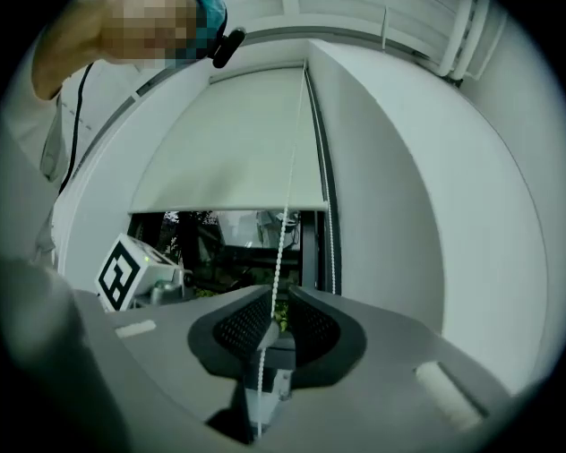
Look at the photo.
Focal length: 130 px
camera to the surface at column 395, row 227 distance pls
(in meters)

About 0.104 m from the camera.

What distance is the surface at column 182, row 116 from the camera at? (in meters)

It's 0.517 m away.

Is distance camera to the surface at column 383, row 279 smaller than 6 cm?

No.

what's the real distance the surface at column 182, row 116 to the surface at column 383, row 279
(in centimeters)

Estimated: 101.8 cm.

